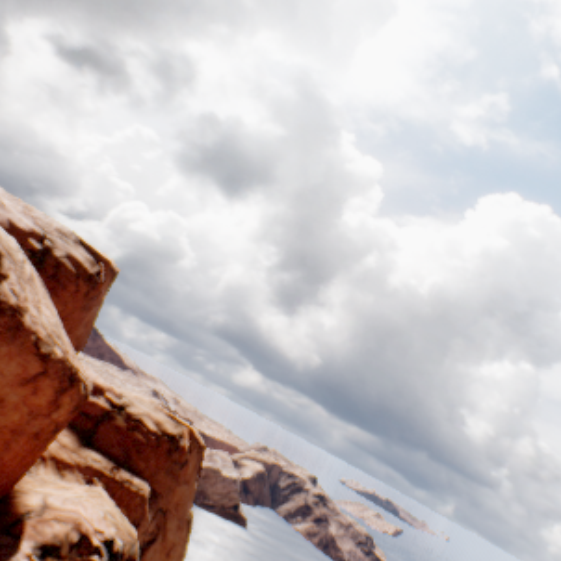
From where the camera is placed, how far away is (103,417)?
168 ft

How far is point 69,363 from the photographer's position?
1368 inches

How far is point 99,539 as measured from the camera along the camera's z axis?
33.8 metres

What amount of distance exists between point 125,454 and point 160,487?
4212 millimetres

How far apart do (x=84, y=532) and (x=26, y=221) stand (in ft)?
60.5

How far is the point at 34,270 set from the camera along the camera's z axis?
3778cm

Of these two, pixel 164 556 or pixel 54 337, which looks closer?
pixel 54 337

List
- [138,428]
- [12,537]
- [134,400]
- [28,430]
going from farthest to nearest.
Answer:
[134,400] > [138,428] > [28,430] > [12,537]

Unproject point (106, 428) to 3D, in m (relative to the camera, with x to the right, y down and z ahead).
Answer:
(-13.19, 11.11, 51.18)

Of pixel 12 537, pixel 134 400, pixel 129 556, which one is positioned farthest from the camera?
pixel 134 400

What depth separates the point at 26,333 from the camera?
32.5 metres

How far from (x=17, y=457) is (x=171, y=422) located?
23243mm

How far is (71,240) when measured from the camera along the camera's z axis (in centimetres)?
4266

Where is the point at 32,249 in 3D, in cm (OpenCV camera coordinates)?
(-1470, -223, 3851)

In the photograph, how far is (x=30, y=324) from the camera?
3278 cm

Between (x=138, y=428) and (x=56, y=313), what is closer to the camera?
(x=56, y=313)

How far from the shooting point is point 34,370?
33.0m

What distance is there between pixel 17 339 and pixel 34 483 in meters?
10.3

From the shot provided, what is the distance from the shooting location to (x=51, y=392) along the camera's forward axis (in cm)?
3396

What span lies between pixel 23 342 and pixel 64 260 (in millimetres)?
9509

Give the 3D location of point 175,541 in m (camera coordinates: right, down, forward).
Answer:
(-8.41, 21.78, 56.12)

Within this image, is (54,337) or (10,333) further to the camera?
(54,337)

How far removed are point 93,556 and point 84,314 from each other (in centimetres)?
1582
